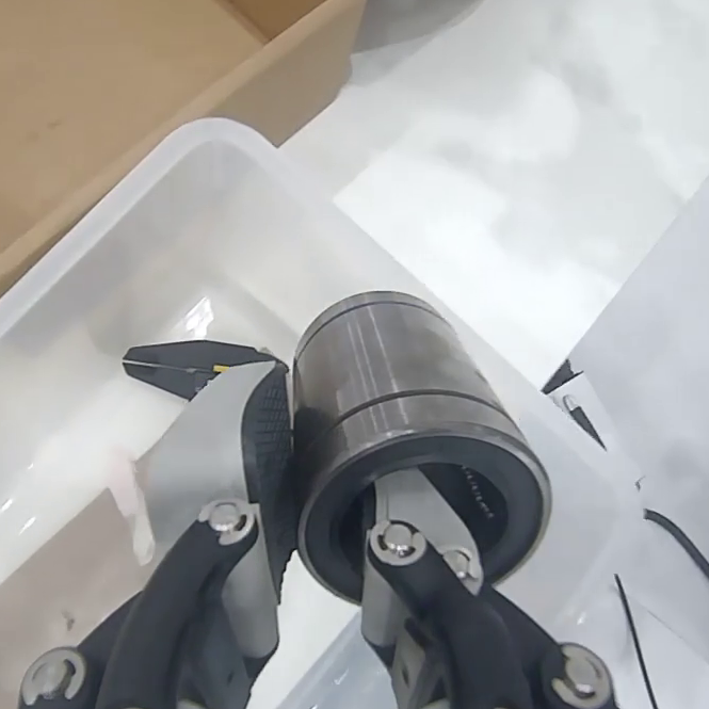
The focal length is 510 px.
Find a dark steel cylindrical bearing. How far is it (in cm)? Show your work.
Location: (409, 422)
Edge pixels: (291, 457), (517, 425)
Size in pixels = √((517 − 291)² + (457 − 425)²) = 228 px
Real size ≈ 5.1 cm
Depth = focal length × real size / size in pixels = 510 × 5.1 / 228 = 11.4 cm
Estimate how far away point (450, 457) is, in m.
0.11
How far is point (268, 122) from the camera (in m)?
0.23
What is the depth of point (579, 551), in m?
0.18
